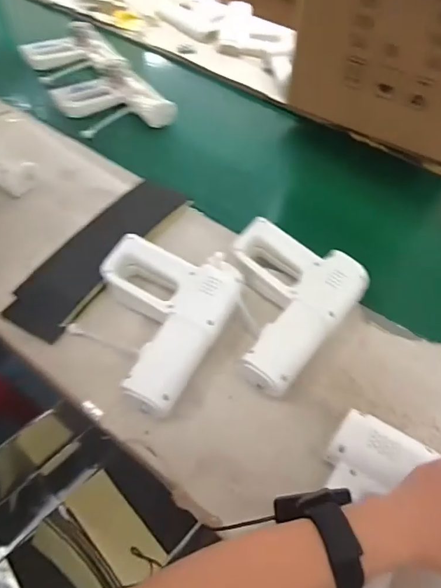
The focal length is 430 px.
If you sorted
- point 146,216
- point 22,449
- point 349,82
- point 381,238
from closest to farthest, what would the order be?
1. point 146,216
2. point 349,82
3. point 381,238
4. point 22,449

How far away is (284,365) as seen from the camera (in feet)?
1.671

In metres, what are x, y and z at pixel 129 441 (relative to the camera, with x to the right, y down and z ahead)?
(-0.100, 0.167, 0.520)

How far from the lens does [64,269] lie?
2.052ft

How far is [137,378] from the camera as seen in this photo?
505mm

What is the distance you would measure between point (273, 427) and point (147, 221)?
1.197ft

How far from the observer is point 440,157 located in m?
0.760

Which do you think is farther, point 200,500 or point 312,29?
point 312,29

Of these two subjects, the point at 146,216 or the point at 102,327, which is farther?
the point at 146,216

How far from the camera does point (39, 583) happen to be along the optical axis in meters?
0.994

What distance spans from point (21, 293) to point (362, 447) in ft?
1.597

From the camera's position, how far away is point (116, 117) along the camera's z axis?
0.903 metres

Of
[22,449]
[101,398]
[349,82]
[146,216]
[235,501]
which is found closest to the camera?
[235,501]

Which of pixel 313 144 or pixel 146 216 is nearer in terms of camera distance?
pixel 146 216

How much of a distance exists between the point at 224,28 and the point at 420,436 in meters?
1.113

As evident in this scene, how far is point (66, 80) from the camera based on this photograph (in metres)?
0.979

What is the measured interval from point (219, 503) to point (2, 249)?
0.469 meters

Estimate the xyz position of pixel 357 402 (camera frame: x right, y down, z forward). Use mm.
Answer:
(174, 132, 532)

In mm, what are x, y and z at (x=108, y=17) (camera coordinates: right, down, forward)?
(-298, -762, 1192)

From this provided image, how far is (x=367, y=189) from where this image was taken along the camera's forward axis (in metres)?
0.850

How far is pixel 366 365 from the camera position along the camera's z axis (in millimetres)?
554

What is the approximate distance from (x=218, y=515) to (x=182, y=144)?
0.666 m
